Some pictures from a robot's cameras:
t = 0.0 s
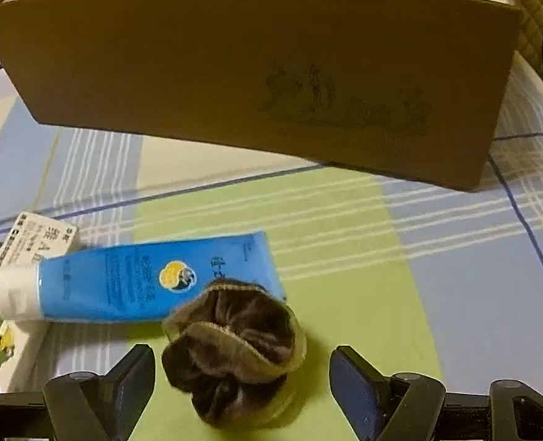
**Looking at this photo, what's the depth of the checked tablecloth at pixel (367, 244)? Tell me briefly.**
It's about 24.3 cm away.

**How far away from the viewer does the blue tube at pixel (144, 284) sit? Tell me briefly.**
About 22.1 cm from the camera.

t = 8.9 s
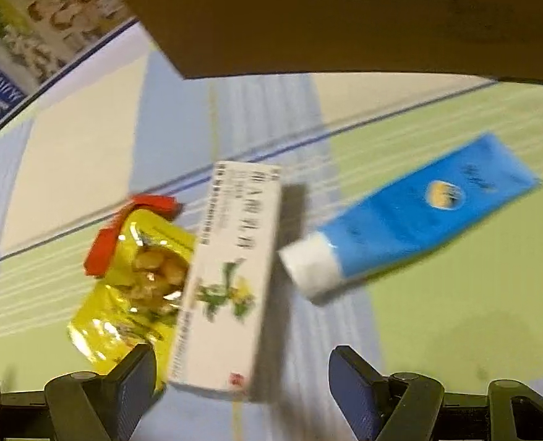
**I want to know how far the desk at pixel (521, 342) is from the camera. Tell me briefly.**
18.5 cm or so.

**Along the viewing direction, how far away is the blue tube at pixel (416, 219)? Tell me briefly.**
Close to 22.6 cm.

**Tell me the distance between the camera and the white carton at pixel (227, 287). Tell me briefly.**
Roughly 22.2 cm from the viewpoint.

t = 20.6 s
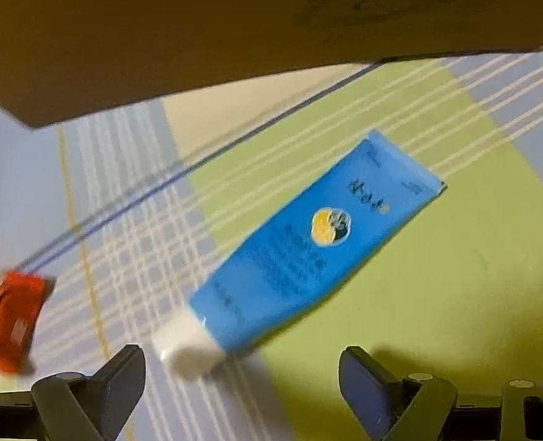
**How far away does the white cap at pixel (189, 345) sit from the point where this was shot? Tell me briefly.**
Approximately 17.9 cm.

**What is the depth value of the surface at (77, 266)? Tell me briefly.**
Roughly 24.7 cm.

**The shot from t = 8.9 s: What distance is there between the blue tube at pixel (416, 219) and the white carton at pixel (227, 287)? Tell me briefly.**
The distance is about 10.0 cm.

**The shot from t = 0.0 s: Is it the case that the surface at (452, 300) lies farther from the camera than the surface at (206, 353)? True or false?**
true

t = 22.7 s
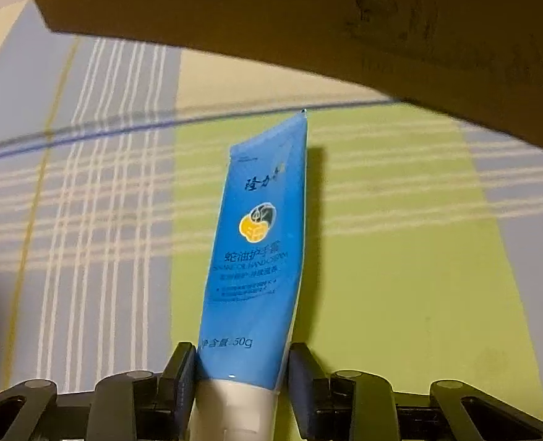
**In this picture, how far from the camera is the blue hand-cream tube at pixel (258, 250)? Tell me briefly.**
15.2 cm or so.

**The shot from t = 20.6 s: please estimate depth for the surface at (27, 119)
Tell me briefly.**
Somewhere near 29.0 cm.

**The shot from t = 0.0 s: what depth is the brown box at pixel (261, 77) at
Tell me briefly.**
Maybe 24.0 cm.

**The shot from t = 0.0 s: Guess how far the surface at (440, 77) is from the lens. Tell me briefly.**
It's about 20.2 cm away.

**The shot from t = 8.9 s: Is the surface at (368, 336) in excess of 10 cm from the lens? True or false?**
true

